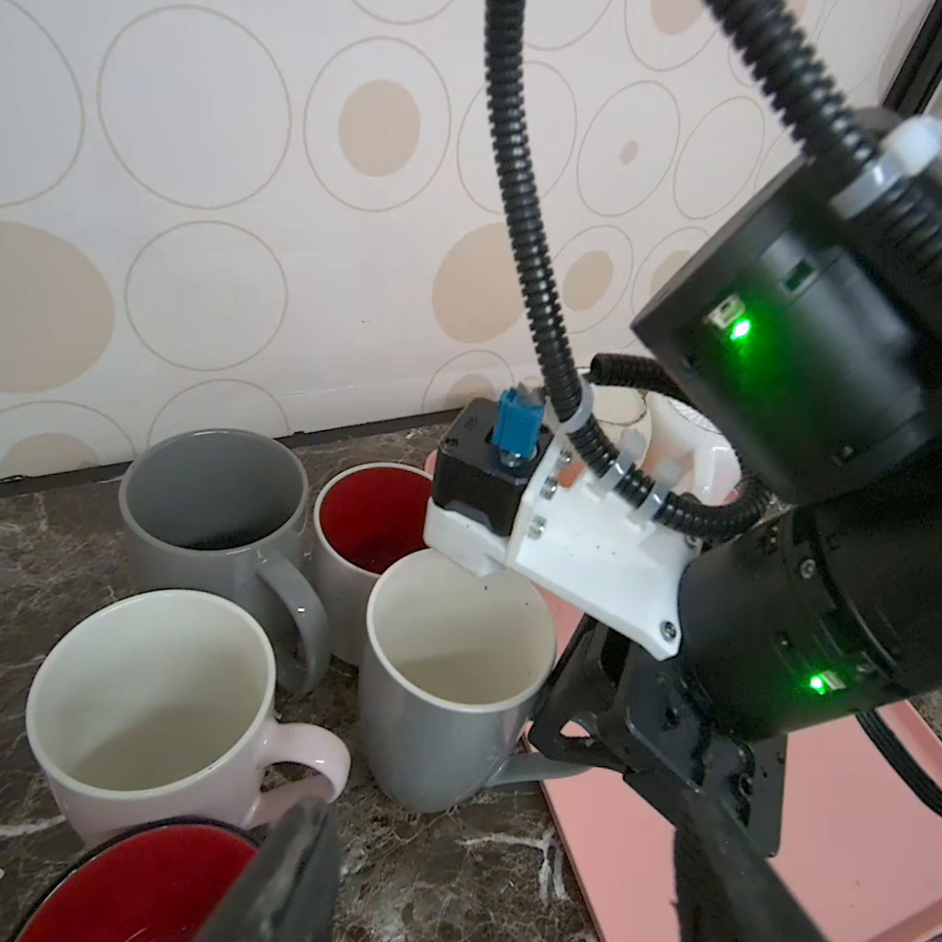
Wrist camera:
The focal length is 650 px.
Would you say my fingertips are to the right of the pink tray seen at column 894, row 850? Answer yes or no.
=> no
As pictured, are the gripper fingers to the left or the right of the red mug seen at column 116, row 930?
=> right
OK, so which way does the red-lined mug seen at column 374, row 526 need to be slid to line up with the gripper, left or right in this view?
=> right
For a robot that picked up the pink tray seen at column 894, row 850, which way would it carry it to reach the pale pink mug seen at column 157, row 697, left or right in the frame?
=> left
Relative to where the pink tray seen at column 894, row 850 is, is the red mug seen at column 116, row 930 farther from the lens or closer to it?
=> closer
